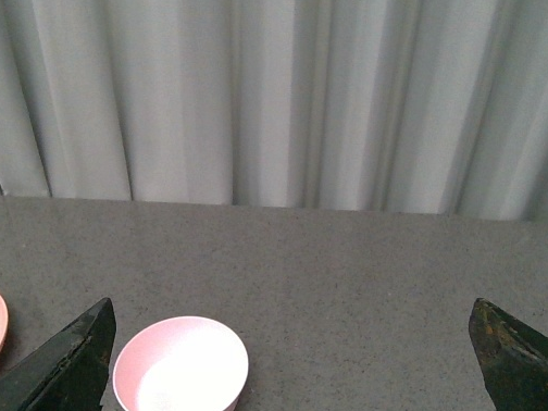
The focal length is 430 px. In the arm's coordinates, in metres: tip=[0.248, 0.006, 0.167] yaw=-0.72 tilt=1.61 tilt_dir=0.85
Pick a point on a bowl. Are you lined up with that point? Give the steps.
Bowl: at (179, 377)
Where the gripper would land, going straight down: below the picture
Error right in the picture ≈ -0.082 m
Error up in the picture ≈ 0.226 m
Picture right, in the arm's axes = (cos(yaw), sin(yaw)) = (cos(-0.72), sin(-0.72)) = (0.752, -0.659)
Picture up, in the arm's axes = (-sin(yaw), cos(yaw)) = (0.659, 0.752)
Move = error right * picture right + error up * picture up = -0.082 * (0.752, -0.659) + 0.226 * (0.659, 0.752) = (0.087, 0.224) m
Goal = tip + move = (0.248, 0.006) + (0.087, 0.224) = (0.335, 0.230) m
Distance to move = sqrt(0.087^2 + 0.224^2) = 0.240 m
Lined up (within 0.02 m)? 0.240 >= 0.02, so no
